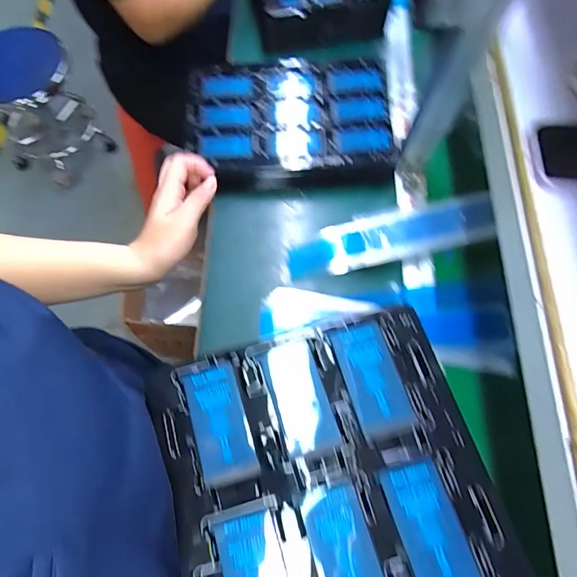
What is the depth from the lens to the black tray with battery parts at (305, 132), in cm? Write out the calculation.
Edges: (186, 132), (390, 115)
Actual size parallel to the image plane ≈ 34.2 cm
Size in pixels = √((390 − 186)² + (132 − 115)²) = 205 px
Focal length ≈ 410 px
Distance from the camera = focal length × actual size / size in pixels = 410 × 34.2 / 205 = 68.4 cm
